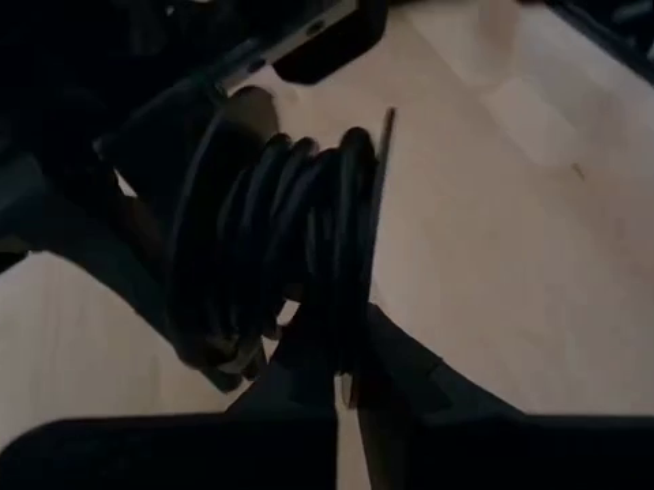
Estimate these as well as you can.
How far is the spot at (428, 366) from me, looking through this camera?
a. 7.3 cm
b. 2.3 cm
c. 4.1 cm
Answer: a. 7.3 cm
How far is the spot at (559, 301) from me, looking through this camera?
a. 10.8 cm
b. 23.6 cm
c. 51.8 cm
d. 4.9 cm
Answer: b. 23.6 cm
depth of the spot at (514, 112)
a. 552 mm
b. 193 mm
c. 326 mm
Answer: c. 326 mm
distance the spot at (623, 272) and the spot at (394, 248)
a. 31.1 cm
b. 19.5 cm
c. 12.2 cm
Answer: c. 12.2 cm
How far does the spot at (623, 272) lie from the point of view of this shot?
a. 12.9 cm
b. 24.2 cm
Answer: b. 24.2 cm
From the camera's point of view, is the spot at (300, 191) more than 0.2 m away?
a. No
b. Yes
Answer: a. No
